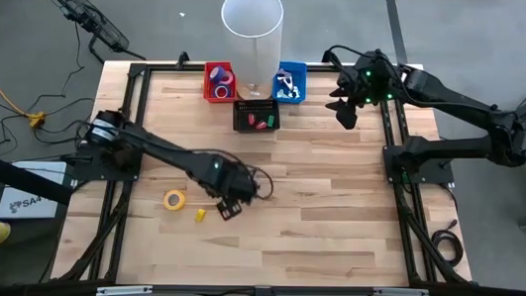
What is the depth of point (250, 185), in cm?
73.1
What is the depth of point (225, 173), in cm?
73.7
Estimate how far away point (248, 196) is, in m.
0.74
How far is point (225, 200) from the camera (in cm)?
84.4
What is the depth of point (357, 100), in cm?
81.6
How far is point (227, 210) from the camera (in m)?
0.83
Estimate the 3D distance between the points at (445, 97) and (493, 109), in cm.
9.7
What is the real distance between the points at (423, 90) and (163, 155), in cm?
57.5
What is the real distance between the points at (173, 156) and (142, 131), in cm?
8.4
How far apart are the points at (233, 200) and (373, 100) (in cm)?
44.5
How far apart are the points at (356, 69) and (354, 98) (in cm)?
9.4
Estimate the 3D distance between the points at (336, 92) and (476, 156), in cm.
37.7
